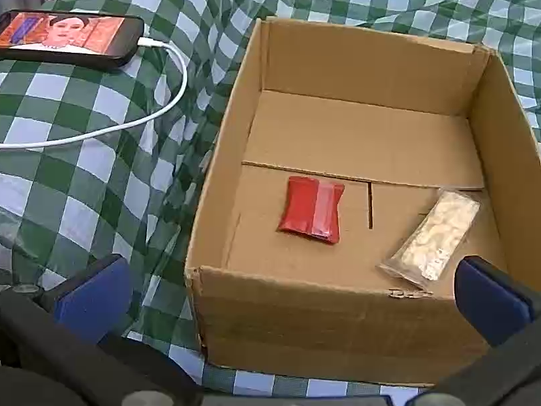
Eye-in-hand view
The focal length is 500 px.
The width across the red pack at (312, 204) works out to 5.0 cm.
The red pack at (312, 204) sits 46.7 cm from the camera.
The distance between the lens and the phone is 41.6 cm.
